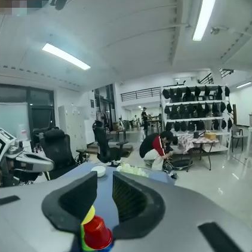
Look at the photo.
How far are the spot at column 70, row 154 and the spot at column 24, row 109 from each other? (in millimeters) About 2284 millimeters
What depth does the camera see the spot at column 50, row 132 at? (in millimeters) About 1130 millimeters
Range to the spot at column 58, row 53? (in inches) About 42.6 inches
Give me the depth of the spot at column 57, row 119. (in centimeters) About 264.0 centimeters
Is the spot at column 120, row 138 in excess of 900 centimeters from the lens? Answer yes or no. No
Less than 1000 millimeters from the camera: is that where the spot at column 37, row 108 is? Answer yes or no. No
